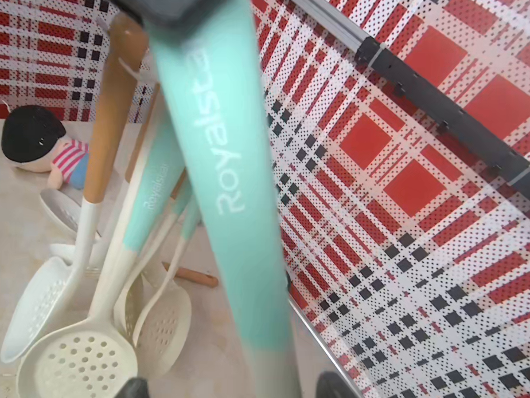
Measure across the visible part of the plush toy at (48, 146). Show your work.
Real span ≈ 9.8 cm
Edges: (32, 171), (62, 125)
Apparent span = sqrt((62 - 32)^2 + (171 - 125)^2) = 55 px
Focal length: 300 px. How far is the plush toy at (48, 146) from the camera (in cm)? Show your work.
Distance from the camera = focal length * real span / apparent span = 300 * 9.8 / 55 = 53.5 cm
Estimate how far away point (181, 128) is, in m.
0.060
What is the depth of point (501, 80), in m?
0.405
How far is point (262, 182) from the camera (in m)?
0.063
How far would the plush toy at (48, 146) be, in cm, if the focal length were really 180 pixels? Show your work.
Distance from the camera = focal length * real span / apparent span = 180 * 9.8 / 55 = 32.1 cm
